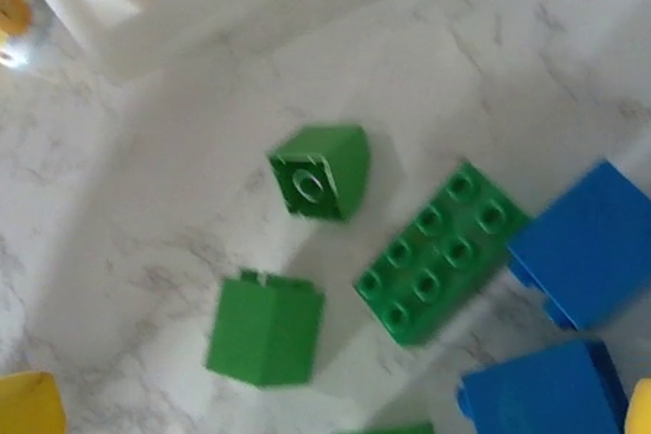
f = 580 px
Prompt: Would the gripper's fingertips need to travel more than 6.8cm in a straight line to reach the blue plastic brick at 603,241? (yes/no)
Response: yes

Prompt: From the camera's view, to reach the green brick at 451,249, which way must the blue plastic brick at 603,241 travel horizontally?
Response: left

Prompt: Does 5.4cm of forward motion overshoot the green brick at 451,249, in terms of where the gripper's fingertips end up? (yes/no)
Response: no

